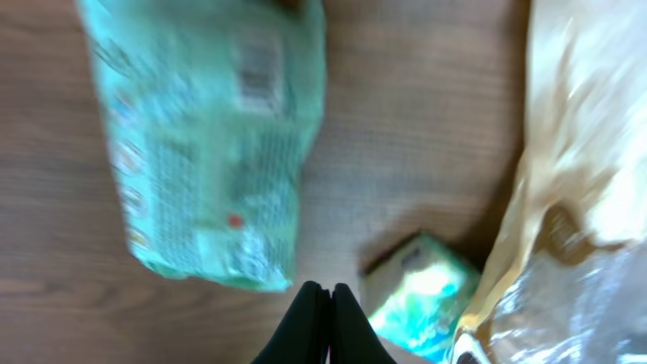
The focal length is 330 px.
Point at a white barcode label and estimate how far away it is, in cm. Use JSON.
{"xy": [259, 56], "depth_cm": 11.2}
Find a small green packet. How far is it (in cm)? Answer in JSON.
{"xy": [209, 65], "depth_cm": 11.2}
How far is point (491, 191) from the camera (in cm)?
15.1
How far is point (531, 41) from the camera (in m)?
0.104
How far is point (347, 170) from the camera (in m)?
0.148
